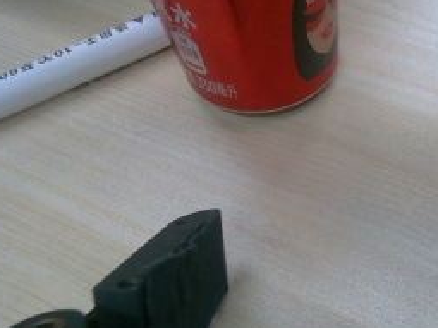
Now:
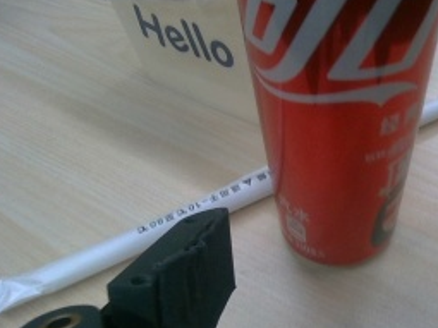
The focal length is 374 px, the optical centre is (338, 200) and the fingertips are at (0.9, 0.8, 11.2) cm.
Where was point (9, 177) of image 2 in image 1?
out of view
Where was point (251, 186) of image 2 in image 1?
[142, 25]
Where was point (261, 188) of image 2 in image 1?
[156, 30]
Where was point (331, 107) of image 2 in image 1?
out of view
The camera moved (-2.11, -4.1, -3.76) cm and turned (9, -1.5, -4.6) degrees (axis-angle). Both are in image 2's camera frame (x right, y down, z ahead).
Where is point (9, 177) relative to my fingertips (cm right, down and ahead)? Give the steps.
Same point in image 1: out of view, so can't triangulate
Depth by eye: about 20.1 cm
Right of the camera: about -17.9 cm
Down from the camera: about -1.2 cm
From the fingertips = (right, down, depth) - fingertips = (-17.9, -1.2, 20.1) - (0.9, 0.8, 11.2) = (-18.8, -2.0, 8.9) cm
Would the fingertips close on that exact spot? no
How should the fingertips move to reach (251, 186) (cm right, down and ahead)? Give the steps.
Same point in image 1: (142, 25)
Lens distortion: small
Corrected for the turn = (142, 25) rotated by (-9, 1.5, 4.6) degrees = (177, 80)
Disparity in y = 80 - 186 = -106 px
Pixels from centre = 80 - 200 = -120 px
Depth = (focal length * move down - pixels from centre * move ahead) / disparity = (374 * (-4.1) - (-120) * (-3.76)) / (-106) = (-1533.4 - 451.2) / (-106) = -1984.6 / (-106) = 18.7 cm
Right of the camera = (x - centre x) * depth / focal length = (251 - 338) * 18.7 / 374 = -4.3 cm
Down from the camera = (y - centre y) * depth / focal length = (186 - 200) * 18.7 / 374 = -0.7 cm
From the fingertips = (right, down, depth) - fingertips = (-4.3, -0.7, 18.7) - (0.9, 0.8, 11.2) = (-5.2, -1.5, 7.5) cm
Would the fingertips close on that exact spot? no
